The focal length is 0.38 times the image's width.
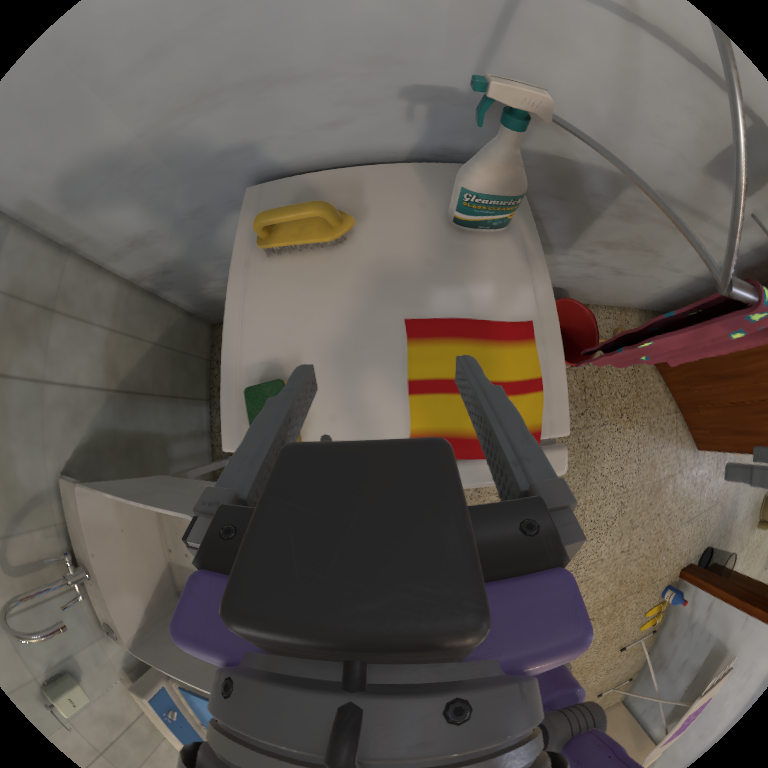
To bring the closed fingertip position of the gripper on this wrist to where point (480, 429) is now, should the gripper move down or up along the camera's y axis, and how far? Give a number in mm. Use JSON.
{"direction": "down", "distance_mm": 26}

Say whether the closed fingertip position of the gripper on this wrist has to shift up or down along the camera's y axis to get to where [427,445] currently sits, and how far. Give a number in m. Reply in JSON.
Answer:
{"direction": "down", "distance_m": 0.017}

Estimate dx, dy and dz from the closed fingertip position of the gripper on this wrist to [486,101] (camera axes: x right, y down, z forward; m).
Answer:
(0.106, -0.286, 0.023)

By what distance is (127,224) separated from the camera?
0.478m

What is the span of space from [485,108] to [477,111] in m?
0.012

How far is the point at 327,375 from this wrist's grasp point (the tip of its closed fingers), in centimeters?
25.9

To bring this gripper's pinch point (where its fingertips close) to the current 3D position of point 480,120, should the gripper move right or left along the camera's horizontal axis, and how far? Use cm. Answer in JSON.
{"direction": "right", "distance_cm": 10.5}

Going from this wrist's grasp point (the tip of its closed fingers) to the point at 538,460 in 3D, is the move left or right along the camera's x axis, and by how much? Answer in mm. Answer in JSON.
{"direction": "right", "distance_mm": 49}

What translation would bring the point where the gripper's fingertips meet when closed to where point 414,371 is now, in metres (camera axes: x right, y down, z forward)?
(0.042, -0.011, 0.239)

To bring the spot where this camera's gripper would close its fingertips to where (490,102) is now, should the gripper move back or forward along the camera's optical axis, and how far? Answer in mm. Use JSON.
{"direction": "forward", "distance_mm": 23}

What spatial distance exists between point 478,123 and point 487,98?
38mm

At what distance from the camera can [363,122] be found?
1.216 ft

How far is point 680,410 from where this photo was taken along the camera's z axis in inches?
44.80

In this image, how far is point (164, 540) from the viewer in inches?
27.48

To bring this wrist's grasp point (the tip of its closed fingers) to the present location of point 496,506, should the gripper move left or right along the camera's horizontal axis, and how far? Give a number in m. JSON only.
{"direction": "right", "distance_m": 0.025}

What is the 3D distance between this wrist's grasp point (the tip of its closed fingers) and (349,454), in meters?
0.123

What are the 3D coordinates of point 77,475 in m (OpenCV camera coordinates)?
(-0.906, 0.270, 0.500)

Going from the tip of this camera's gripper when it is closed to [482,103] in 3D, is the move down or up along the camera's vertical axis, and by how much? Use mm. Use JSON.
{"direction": "up", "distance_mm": 289}

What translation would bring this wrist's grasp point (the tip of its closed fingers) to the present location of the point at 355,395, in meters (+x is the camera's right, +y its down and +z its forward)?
(-0.040, 0.023, 0.241)
